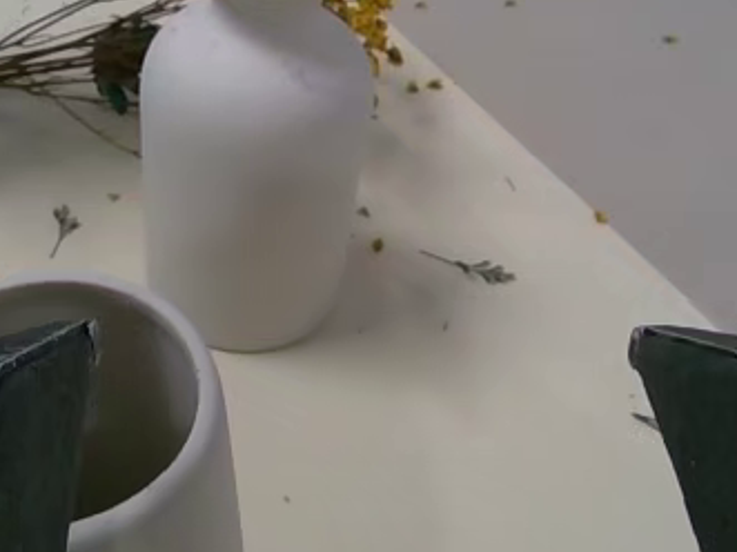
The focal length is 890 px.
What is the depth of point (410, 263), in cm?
36.4
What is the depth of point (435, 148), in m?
0.426
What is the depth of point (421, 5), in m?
0.535
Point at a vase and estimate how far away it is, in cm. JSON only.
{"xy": [254, 85], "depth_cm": 25.8}
